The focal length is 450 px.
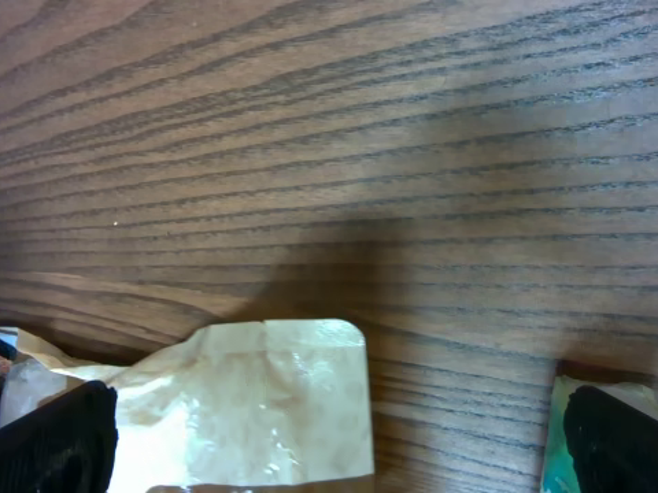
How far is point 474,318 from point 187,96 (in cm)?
12.7

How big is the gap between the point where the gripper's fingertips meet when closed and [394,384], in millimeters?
63

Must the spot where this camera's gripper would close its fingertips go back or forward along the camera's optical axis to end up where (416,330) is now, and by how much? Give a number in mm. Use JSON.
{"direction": "forward", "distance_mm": 53}

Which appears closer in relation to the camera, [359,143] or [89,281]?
[359,143]

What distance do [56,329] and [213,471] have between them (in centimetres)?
10.6

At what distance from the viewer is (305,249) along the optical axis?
0.516ft

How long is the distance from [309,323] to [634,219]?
10.6 centimetres

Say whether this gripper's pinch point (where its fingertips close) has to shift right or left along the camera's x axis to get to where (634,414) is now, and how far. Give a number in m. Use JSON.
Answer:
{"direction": "right", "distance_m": 0.048}

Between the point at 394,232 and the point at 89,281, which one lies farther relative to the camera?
the point at 89,281

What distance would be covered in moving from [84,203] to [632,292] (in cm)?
20.4

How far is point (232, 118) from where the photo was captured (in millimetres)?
159

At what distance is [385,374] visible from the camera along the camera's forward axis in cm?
15.4

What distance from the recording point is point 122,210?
0.185 meters

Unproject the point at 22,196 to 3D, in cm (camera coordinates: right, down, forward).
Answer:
(-13.6, -2.2, 20.5)

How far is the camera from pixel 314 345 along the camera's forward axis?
0.154m

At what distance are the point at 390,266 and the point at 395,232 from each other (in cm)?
1.2

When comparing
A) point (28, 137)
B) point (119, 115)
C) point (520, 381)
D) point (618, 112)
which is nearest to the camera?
point (618, 112)

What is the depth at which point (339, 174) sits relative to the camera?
5.82 inches

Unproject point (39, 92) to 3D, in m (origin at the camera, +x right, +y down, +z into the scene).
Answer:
(-0.120, -0.064, 0.190)

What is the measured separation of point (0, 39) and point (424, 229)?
19.4 centimetres

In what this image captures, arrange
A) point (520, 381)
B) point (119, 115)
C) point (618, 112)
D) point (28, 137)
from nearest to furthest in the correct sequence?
point (618, 112), point (520, 381), point (119, 115), point (28, 137)

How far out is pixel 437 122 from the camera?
0.133 meters

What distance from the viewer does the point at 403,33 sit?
0.132 meters

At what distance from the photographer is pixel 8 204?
0.685 ft

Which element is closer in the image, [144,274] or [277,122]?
[277,122]

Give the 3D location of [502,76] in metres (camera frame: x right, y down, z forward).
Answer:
(0.050, -0.049, 0.124)

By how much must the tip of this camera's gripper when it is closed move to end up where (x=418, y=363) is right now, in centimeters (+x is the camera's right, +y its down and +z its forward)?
(2.5, 0.5, 5.4)
